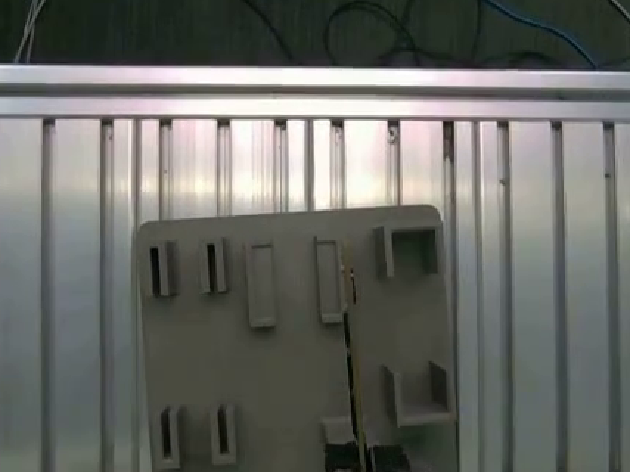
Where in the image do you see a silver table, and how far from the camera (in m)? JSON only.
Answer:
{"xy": [624, 329], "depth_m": 0.413}

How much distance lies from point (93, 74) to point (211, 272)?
161 millimetres

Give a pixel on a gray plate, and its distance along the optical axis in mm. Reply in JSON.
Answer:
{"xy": [286, 373], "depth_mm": 394}

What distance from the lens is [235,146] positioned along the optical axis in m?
0.409

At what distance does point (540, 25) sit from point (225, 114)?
1118 mm

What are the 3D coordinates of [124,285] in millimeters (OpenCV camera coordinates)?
(-130, 34, 402)

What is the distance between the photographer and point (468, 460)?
0.404 metres

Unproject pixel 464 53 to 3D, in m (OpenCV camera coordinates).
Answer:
(0.327, -0.399, 1.280)

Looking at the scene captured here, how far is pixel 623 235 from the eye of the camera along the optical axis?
1.366ft

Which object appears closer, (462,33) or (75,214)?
(75,214)

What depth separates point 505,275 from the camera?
0.416m

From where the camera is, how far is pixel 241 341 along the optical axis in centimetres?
39.4

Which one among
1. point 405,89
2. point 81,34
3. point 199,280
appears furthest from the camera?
point 81,34

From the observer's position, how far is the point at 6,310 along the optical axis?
0.396 meters

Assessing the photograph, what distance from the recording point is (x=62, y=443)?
1.287 feet

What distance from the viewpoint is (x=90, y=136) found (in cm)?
40.5

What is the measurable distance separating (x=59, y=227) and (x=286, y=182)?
158mm

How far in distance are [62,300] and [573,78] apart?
0.392m

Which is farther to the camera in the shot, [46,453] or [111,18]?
[111,18]
